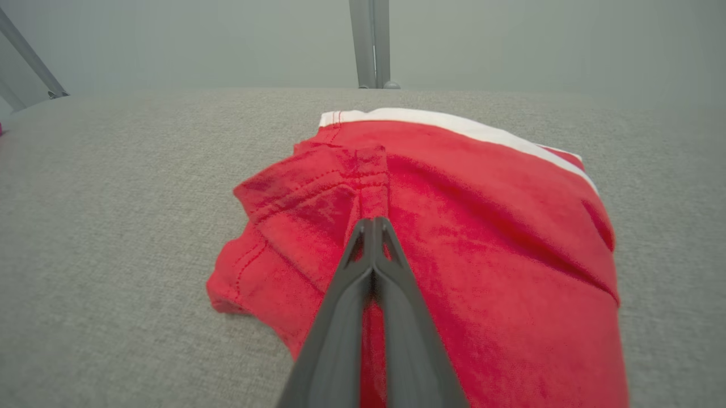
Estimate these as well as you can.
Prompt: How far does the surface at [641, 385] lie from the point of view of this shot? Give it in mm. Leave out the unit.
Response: 100

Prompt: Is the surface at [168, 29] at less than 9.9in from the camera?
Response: no

